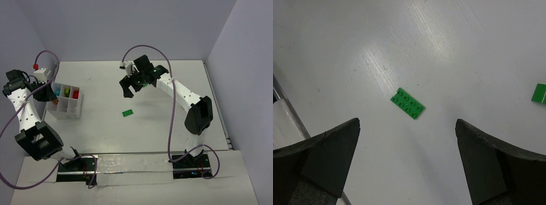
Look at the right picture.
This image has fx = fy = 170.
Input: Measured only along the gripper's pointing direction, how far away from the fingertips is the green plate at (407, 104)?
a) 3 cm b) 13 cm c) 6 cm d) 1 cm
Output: b)
